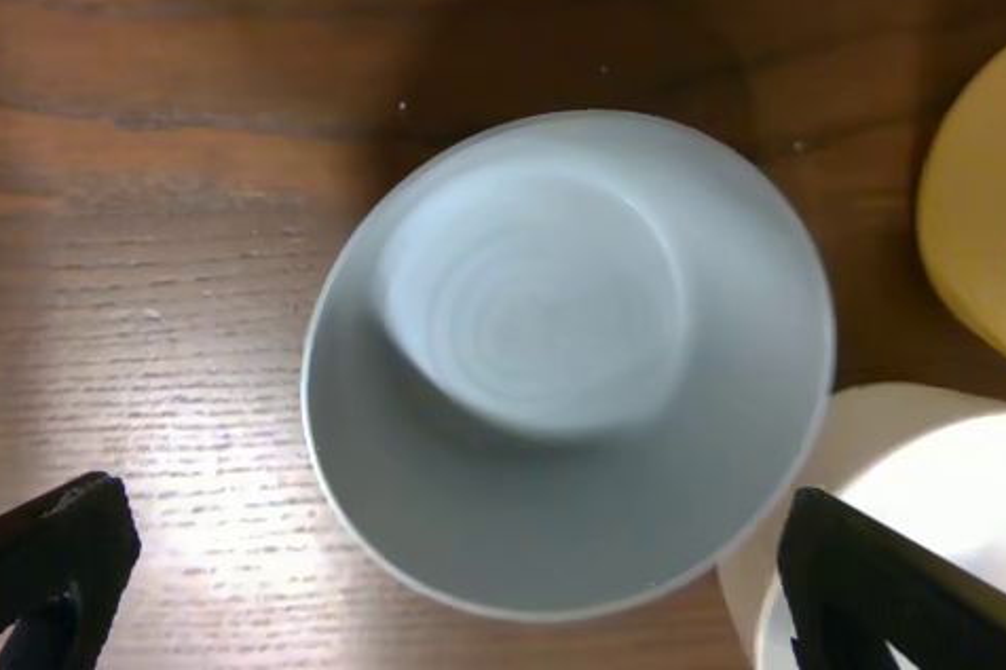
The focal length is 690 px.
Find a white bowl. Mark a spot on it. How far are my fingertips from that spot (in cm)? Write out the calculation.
Where the fingertips would meet: at (444, 538), depth ≈ 9.5 cm
White bowl: at (567, 366), depth ≈ 19.9 cm
Forward = object depth - fingertip depth = 19.9 - 9.5 = 10.4 cm
Right of the fingertips ≈ 3.5 cm
Down from the fingertips ≈ -1.2 cm
Straight-line distance = sqrt(forward^2 + right^2 + down^2) = sqrt(10.4^2 + 3.5^2 + (-1.2)^2) = 11.0 cm
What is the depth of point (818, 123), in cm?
19.3
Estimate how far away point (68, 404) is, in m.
0.186
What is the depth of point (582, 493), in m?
0.203
